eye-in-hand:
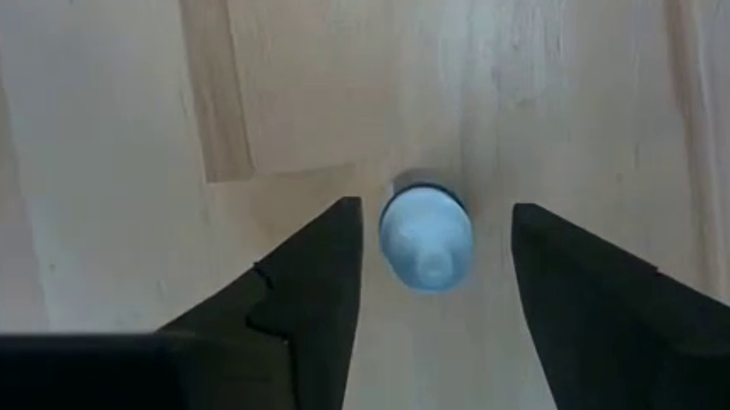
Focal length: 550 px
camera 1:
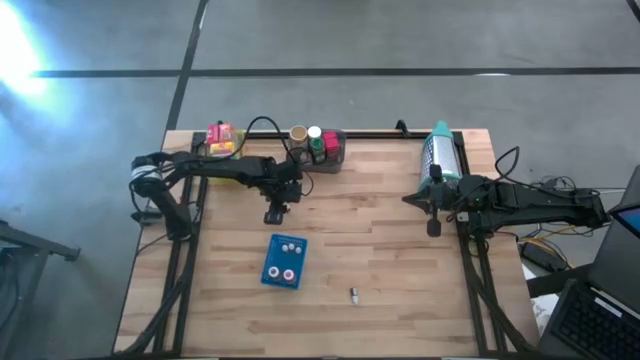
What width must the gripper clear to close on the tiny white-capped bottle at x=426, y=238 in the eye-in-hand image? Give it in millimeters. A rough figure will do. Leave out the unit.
19
